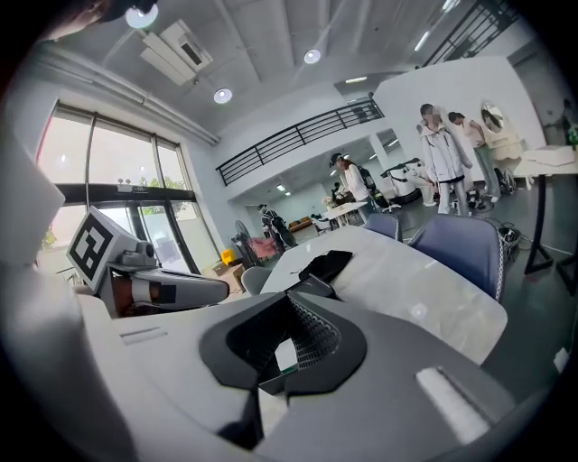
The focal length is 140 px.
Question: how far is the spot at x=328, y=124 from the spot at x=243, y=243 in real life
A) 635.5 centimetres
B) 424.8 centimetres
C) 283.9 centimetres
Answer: B

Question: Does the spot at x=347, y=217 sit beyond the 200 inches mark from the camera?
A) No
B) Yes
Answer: A

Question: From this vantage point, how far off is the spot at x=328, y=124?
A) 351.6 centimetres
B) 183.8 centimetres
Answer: A

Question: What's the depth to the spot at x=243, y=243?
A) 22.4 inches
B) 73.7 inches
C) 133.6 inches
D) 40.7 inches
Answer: C

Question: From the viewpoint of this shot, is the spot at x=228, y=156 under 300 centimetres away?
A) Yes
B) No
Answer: B

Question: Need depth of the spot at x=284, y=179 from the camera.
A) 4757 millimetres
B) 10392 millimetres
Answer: A

